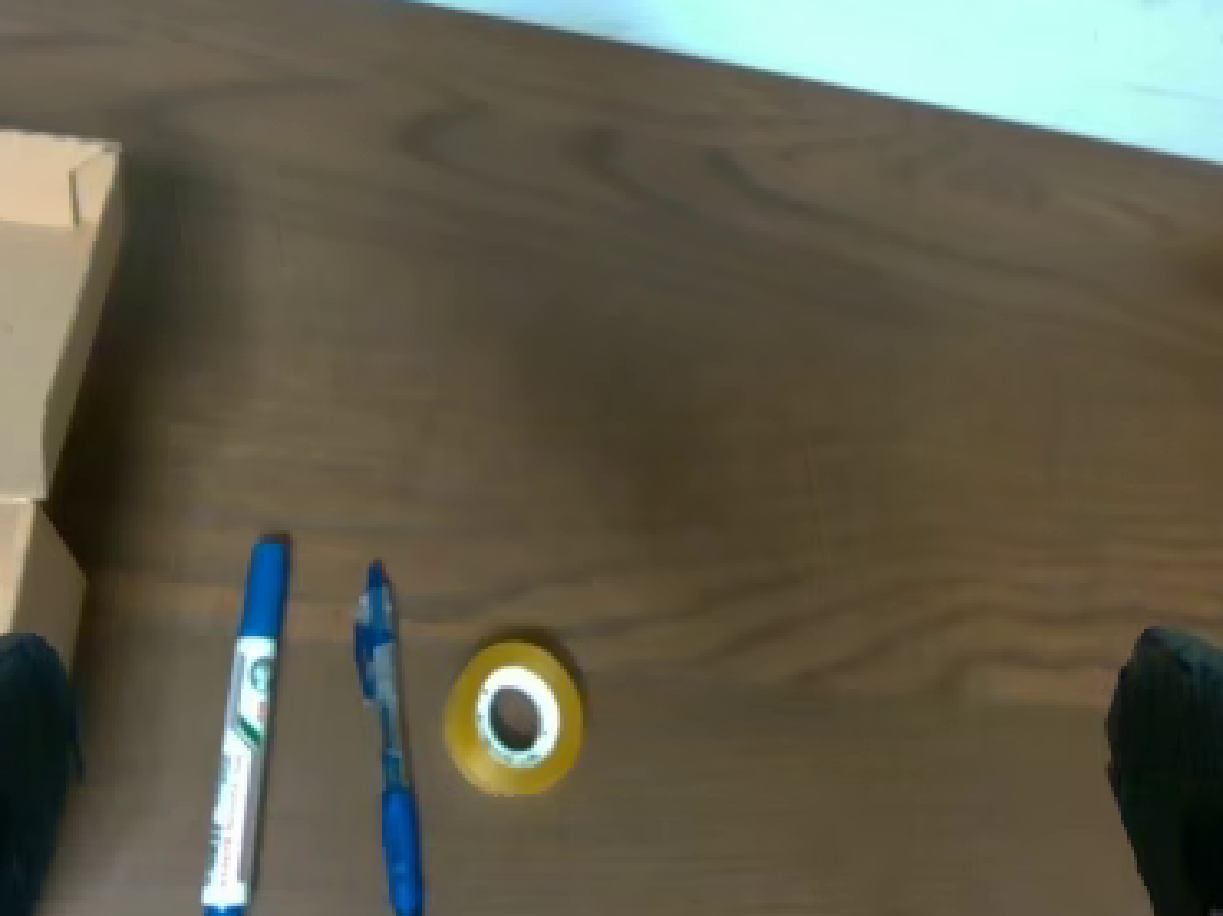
For my lab report, what is the width of the yellow tape roll?
Answer:
5.4 centimeters
How much distance separates the camera from the blue pen located at 245,716?
Answer:
40.3 centimeters
distance from camera to the yellow tape roll?
Answer:
41.4 centimeters
